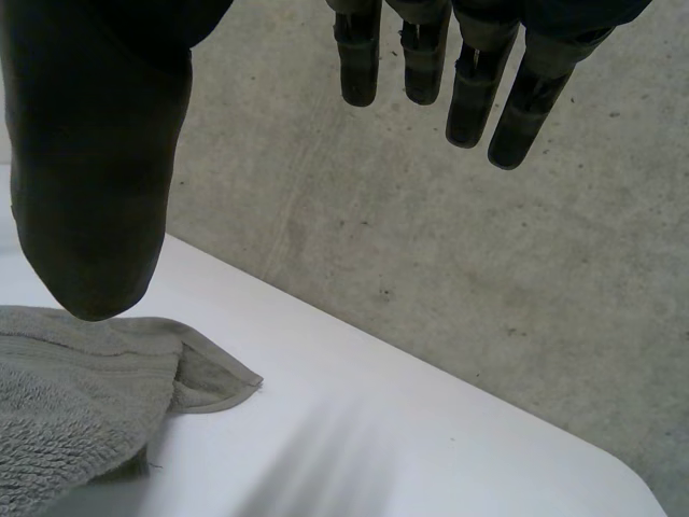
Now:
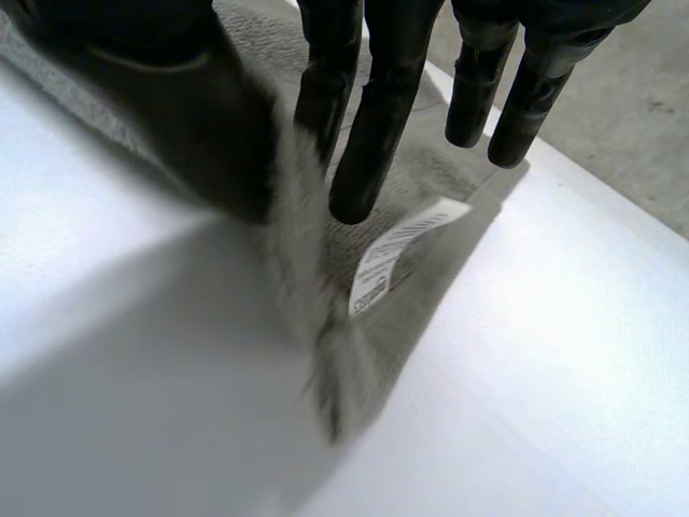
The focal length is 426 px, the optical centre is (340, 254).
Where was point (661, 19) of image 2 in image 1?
[492, 272]
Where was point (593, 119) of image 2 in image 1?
[469, 345]
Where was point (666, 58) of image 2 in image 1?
[506, 298]
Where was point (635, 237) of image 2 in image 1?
[528, 469]
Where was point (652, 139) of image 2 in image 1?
[519, 357]
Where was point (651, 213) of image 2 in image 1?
[540, 417]
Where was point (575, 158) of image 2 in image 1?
[465, 379]
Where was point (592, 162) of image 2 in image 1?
[480, 379]
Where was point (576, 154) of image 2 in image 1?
[465, 375]
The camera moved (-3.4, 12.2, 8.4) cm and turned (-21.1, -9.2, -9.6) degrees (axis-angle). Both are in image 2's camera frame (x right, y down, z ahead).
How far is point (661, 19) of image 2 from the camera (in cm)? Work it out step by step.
In image 1: (492, 272)
Lens distortion: small
Without the rotation = (492, 272) rotated by (21.1, 9.2, 9.6) degrees = (592, 141)
Shift in y = 141 - 19 = 122 px
Pixels from centre = 141 - 254 = -113 px
Depth = (focal length * move down - pixels from centre * move ahead) / shift = (426 * 12.2 - (-113) * 8.4) / 122 = (5197.2 - (-949.2)) / 122 = 6146.4 / 122 = 50.4 cm
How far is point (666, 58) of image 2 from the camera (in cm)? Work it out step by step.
In image 1: (506, 298)
Lens distortion: small
Without the rotation = (506, 298) rotated by (21.1, 9.2, 9.6) degrees = (598, 173)
Shift in y = 173 - 58 = 115 px
Pixels from centre = 173 - 254 = -81 px
Depth = (focal length * move down - pixels from centre * move ahead) / shift = (426 * 12.2 - (-81) * 8.4) / 115 = (5197.2 - (-680.4)) / 115 = 5877.6 / 115 = 51.1 cm
